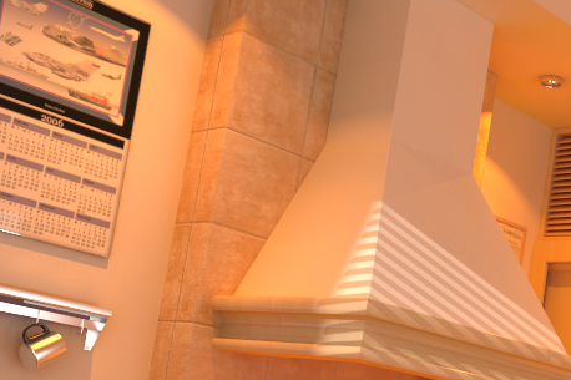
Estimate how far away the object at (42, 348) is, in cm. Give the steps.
Edges: (19, 357), (61, 336)
True span ≈ 10.8 cm
Span in pixels = √((61 - 19)² + (357 - 336)²) = 47 px
Focal length ≈ 1110 px
Depth = focal length · true span / span in pixels = 1110 · 10.8 / 47 = 255.1 cm
